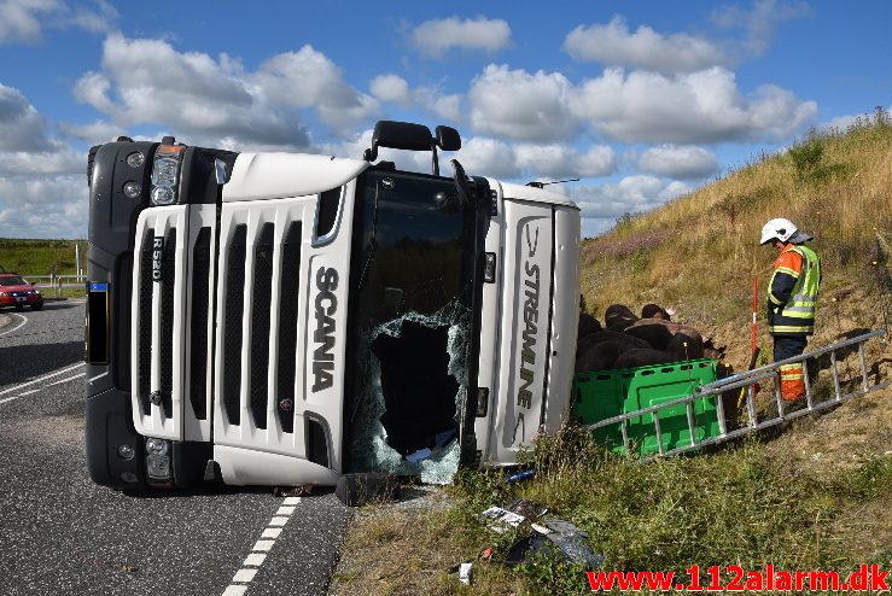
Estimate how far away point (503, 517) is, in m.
3.980
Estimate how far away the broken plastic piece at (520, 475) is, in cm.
464.5
